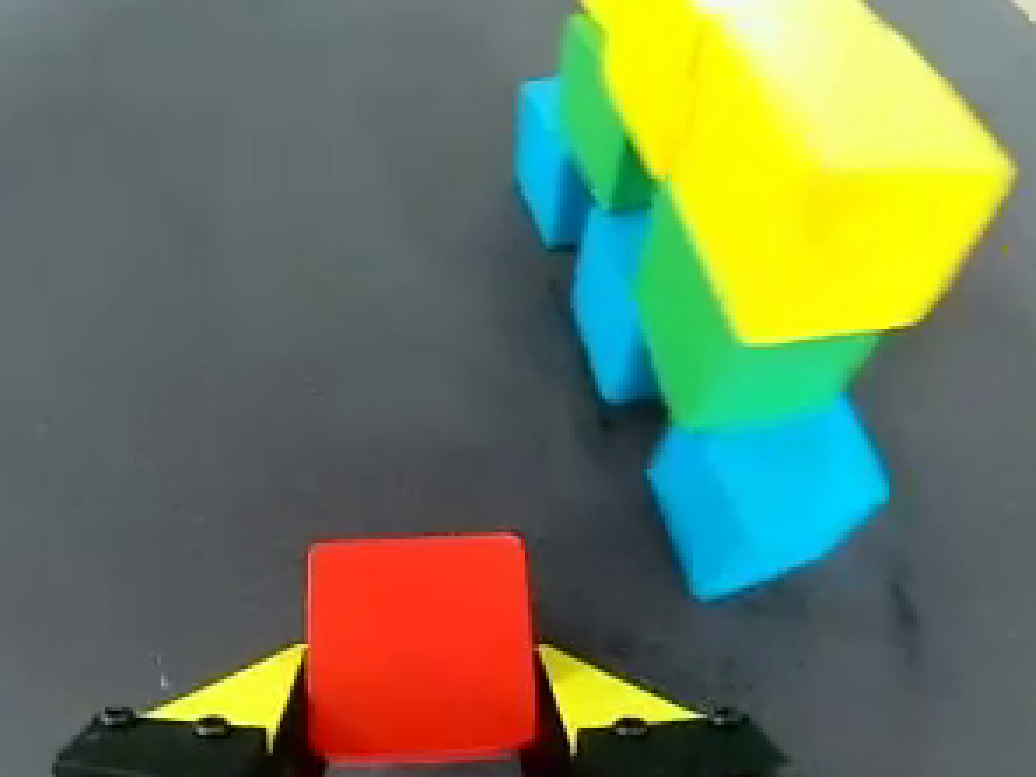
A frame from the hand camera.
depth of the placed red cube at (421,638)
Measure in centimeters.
Close to 9.5 cm.
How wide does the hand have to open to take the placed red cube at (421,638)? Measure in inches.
roughly 1.2 in
